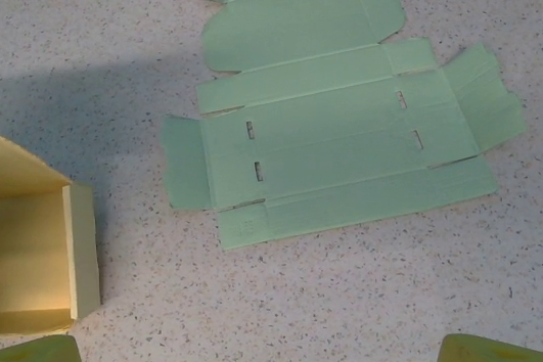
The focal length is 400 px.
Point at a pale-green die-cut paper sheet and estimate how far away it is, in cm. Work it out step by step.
Pixel: (340, 128)
Opposite edges: (163, 127), (497, 61)
Apparent size = sqrt((497 - 163)^2 + (127 - 61)^2) = 340 px
Actual size: about 32.6 cm
Depth = focal length * actual size / apparent size = 400 * 32.6 / 340 = 38.4 cm
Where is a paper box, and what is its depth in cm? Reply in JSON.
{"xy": [24, 237], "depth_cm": 35.8}
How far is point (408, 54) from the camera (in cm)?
39.1
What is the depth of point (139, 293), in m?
0.335
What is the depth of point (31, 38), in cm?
47.1
